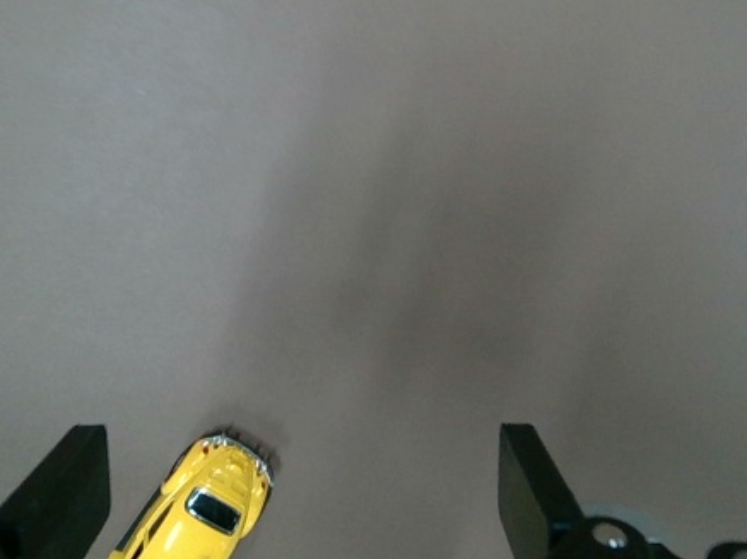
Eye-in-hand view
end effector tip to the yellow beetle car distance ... 16.7 cm
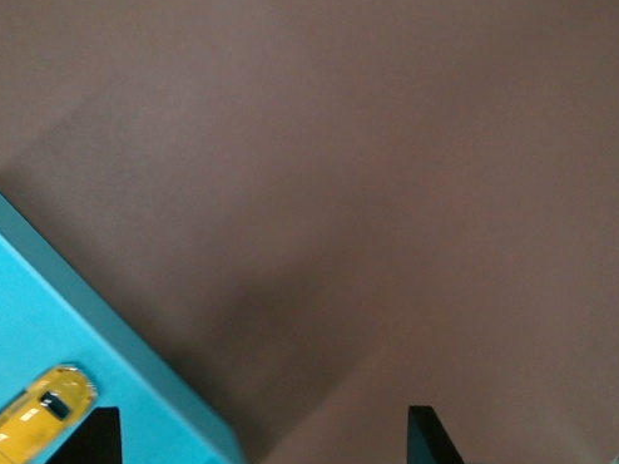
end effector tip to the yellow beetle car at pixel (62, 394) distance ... 28.3 cm
